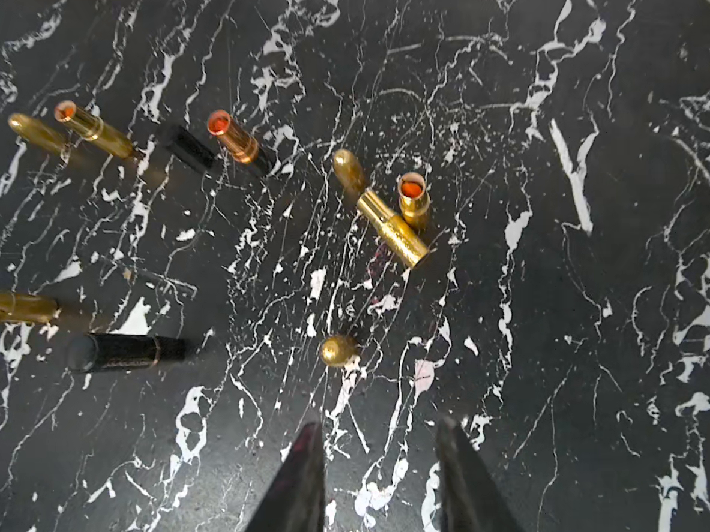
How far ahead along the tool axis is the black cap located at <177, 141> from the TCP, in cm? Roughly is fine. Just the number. 22
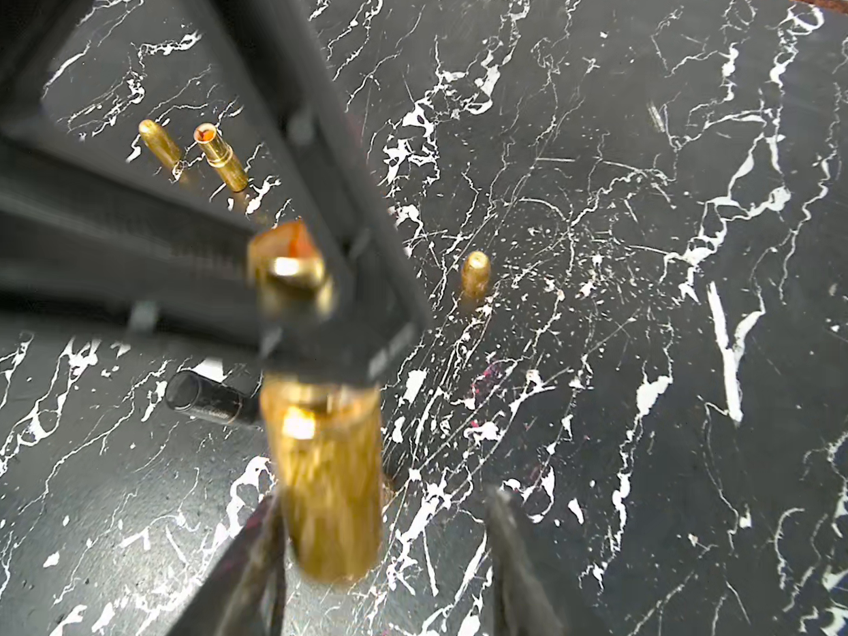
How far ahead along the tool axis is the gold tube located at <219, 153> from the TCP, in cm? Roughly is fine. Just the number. 26
